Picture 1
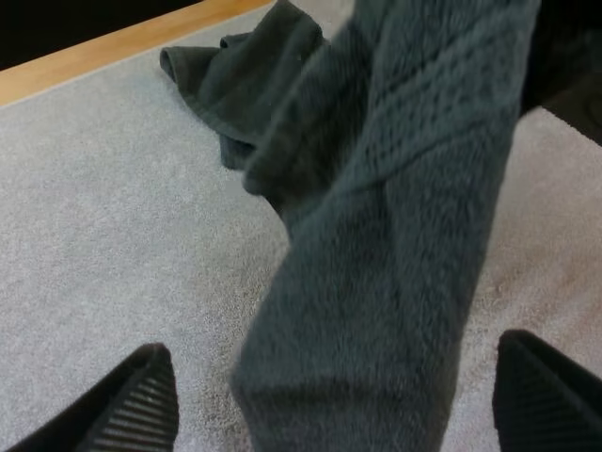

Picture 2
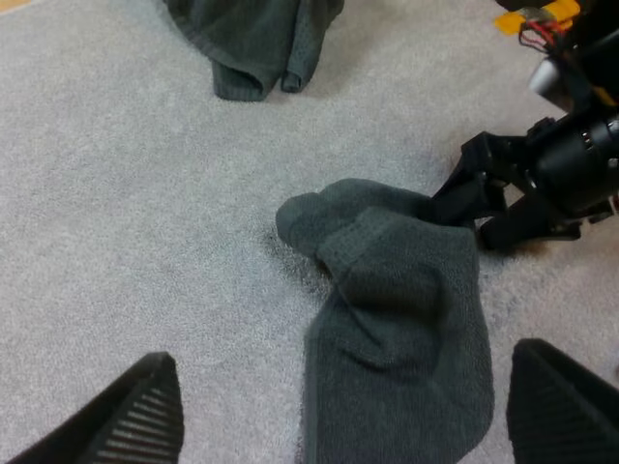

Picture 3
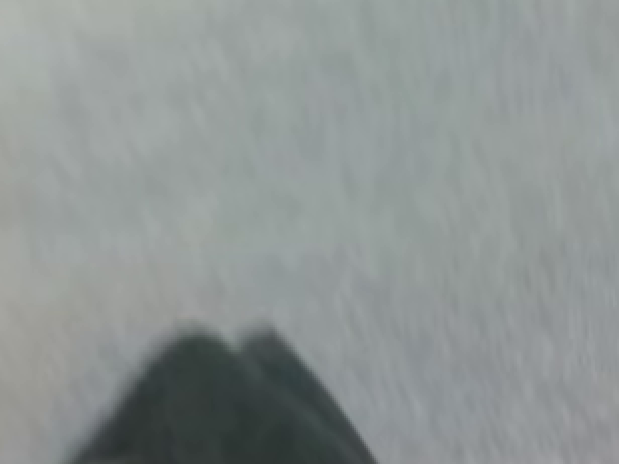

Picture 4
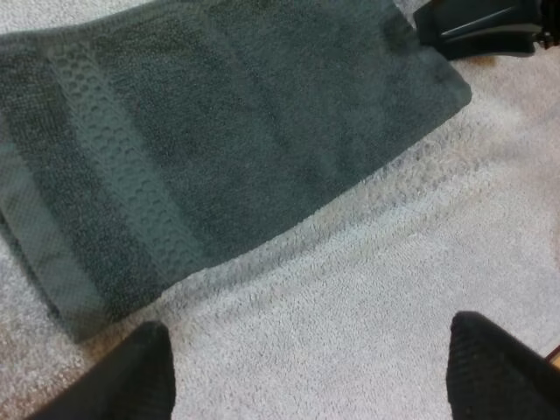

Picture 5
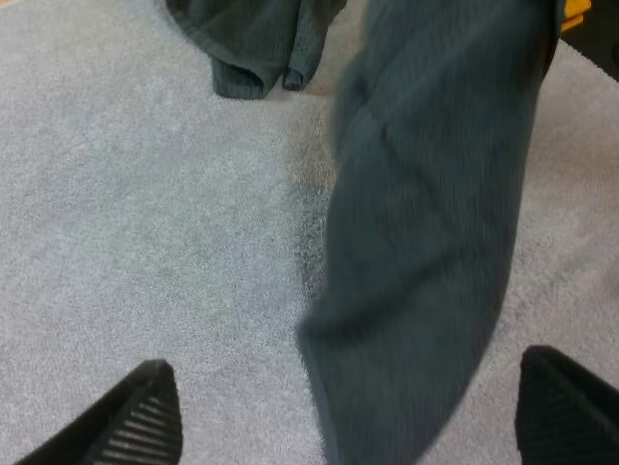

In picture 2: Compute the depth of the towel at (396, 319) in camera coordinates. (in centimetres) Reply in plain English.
Maybe 43 centimeters.

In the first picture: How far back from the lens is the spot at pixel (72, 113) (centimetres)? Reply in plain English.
57 centimeters from the camera.

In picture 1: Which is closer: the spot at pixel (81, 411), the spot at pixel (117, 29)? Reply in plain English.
Closer: the spot at pixel (81, 411)

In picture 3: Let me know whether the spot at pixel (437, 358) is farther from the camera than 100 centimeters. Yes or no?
No.

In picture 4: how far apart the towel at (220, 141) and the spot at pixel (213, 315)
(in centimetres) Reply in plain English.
Roughly 10 centimeters in a straight line.

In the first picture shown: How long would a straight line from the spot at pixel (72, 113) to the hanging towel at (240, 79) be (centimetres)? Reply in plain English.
Roughly 17 centimeters.

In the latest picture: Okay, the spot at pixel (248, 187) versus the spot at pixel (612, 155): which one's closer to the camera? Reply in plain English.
The closer one is the spot at pixel (248, 187).

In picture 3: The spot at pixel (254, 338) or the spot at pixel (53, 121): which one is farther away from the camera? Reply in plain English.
The spot at pixel (53, 121) is more distant.

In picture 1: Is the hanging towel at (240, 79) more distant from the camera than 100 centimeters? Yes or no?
No.

